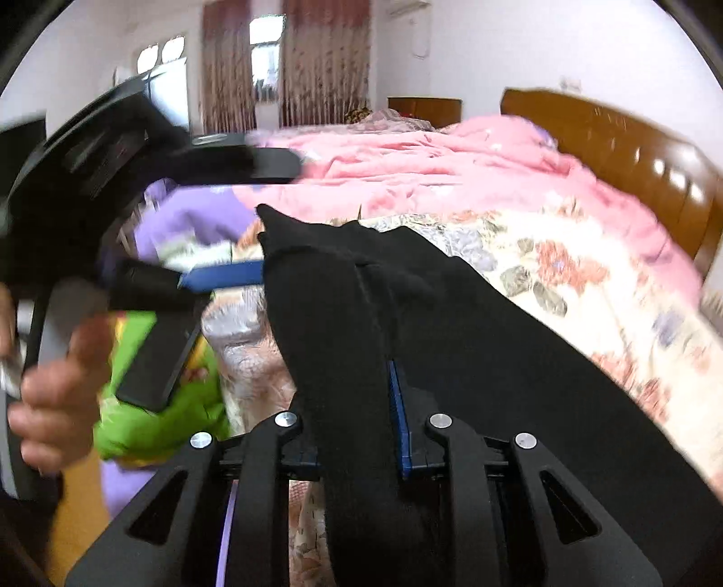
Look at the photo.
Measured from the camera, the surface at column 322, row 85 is 311 centimeters away.
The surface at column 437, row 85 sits 225 centimeters from the camera.
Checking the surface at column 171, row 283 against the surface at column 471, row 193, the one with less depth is the surface at column 171, row 283.
